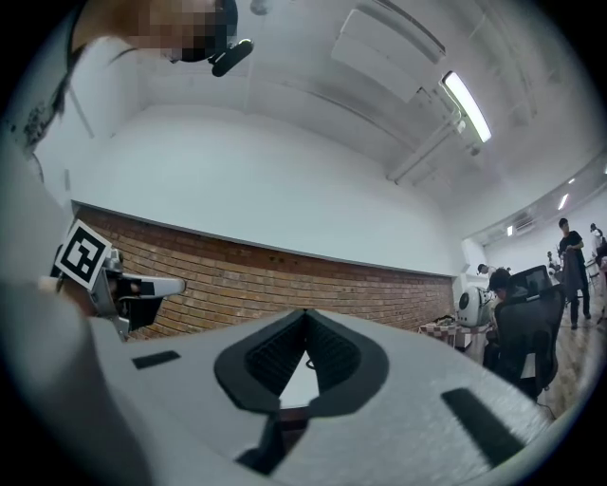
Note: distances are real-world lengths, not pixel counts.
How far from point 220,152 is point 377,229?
171.1 centimetres

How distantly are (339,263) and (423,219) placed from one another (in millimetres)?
1758

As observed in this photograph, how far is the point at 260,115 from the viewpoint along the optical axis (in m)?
1.472

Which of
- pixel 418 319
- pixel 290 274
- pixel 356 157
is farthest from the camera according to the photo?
pixel 356 157

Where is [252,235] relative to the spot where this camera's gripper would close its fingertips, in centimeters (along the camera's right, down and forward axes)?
(-34.7, -8.3, 83.5)

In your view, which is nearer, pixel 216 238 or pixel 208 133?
pixel 216 238

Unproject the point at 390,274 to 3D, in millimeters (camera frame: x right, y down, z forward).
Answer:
(933, 377, 1405)

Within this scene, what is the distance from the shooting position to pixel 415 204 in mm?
1929

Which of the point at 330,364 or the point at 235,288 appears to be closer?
the point at 330,364

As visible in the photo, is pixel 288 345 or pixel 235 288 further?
pixel 235 288

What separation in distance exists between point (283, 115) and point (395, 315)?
8.845ft

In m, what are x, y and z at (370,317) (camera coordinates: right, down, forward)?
(0.600, 0.707, 1.151)

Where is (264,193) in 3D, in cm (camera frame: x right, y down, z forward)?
(-32.4, -37.7, 109.1)

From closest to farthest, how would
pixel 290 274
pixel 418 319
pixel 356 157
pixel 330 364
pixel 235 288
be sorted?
pixel 330 364
pixel 235 288
pixel 290 274
pixel 418 319
pixel 356 157

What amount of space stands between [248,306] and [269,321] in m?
0.967

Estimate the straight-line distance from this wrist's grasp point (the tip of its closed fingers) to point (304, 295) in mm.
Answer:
1012

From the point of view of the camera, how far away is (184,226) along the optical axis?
2.632ft

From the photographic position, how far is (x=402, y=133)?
1571 millimetres

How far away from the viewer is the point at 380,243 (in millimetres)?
1321

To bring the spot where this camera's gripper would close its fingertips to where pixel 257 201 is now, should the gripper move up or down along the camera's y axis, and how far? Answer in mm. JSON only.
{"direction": "up", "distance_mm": 348}

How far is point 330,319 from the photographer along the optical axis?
89mm

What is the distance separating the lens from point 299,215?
1118mm

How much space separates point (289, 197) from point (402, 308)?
1.636 metres

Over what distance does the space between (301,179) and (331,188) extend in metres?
0.314

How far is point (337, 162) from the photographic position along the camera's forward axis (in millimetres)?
1558

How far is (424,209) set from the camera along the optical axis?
6.617ft

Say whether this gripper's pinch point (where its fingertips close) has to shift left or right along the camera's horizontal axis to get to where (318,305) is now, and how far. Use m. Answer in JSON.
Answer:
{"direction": "right", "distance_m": 0.112}
